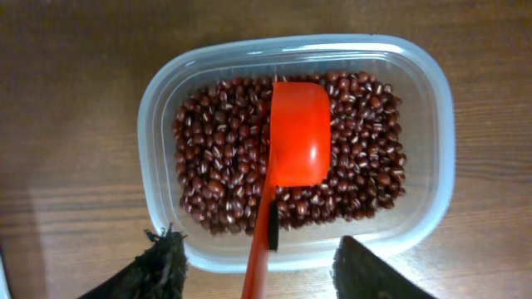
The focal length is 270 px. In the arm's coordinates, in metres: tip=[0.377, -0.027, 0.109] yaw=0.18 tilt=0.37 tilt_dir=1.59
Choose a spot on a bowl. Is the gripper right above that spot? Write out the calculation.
Bowl: pixel (383, 55)
Where the gripper would land: (257, 202)
Offset right in the image ≈ 0.065 m
Offset up in the image ≈ 0.081 m
Image right, in the arm's axes = (cos(yaw), sin(yaw)) = (cos(0.18), sin(0.18)) = (0.984, 0.179)
Image up, in the arm's axes = (-sin(yaw), cos(yaw)) = (-0.179, 0.984)
Move = offset right · image right + offset up · image up = 0.065 · (0.984, 0.179) + 0.081 · (-0.179, 0.984) = (0.049, 0.091) m
Target = tip + move = (0.377, -0.027) + (0.049, 0.091) = (0.426, 0.064) m
Length of the move = √(0.049² + 0.091²) = 0.103 m
Lined up (within 0.02 m)? 0.103 ≥ 0.02, so no
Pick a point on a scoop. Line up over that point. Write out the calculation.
Scoop: pixel (300, 119)
Where the gripper would land: (257, 202)
Offset right in the image ≈ 0.022 m
Offset up in the image ≈ 0.047 m
Image right, in the arm's axes = (cos(yaw), sin(yaw)) = (cos(0.18), sin(0.18)) = (0.984, 0.179)
Image up, in the arm's axes = (-sin(yaw), cos(yaw)) = (-0.179, 0.984)
Move = offset right · image right + offset up · image up = 0.022 · (0.984, 0.179) + 0.047 · (-0.179, 0.984) = (0.013, 0.050) m
Target = tip + move = (0.377, -0.027) + (0.013, 0.050) = (0.390, 0.023) m
Length of the move = √(0.013² + 0.050²) = 0.052 m
Lined up before the move (within 0.02 m)? 0.052 ≥ 0.02, so no
